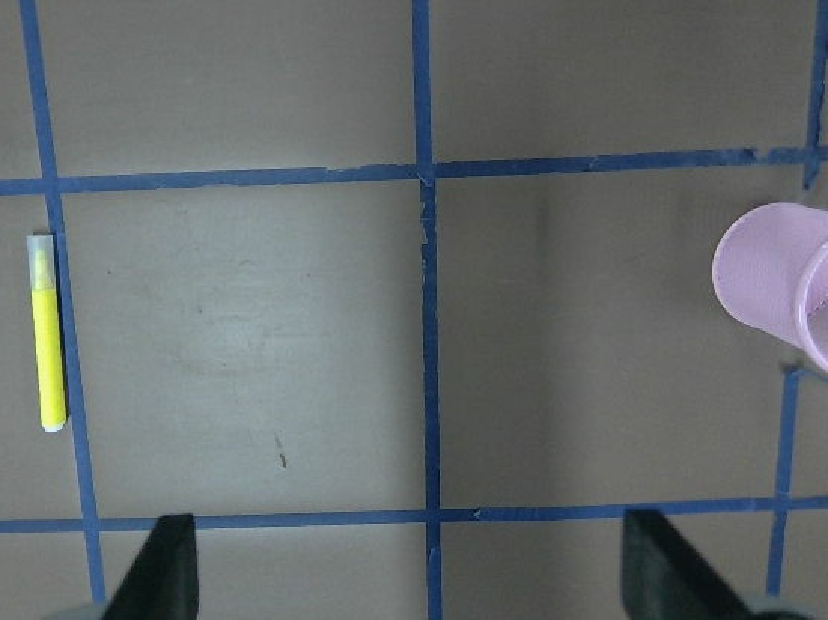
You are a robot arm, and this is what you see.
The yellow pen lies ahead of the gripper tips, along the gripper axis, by 30 cm.
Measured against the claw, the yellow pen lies left.
